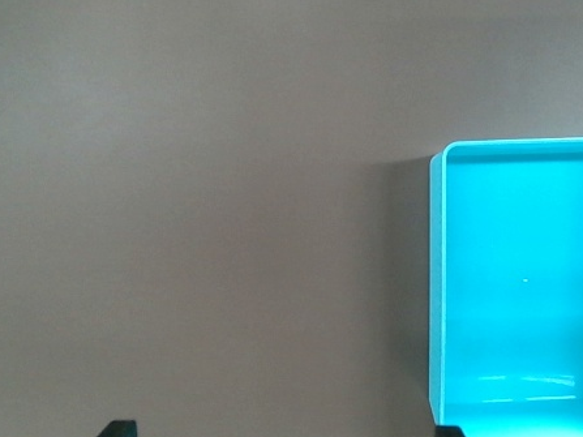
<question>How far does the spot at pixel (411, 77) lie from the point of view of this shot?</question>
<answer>Somewhere near 21.8 in.</answer>
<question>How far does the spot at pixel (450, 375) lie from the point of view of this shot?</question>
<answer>Somewhere near 23.0 in.</answer>
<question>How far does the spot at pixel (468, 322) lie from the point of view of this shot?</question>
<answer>Somewhere near 22.7 in.</answer>
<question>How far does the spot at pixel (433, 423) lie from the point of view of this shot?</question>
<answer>Somewhere near 23.3 in.</answer>
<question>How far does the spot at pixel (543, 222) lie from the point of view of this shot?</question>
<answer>Somewhere near 21.9 in.</answer>
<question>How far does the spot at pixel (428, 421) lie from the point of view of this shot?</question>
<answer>Somewhere near 23.3 in.</answer>
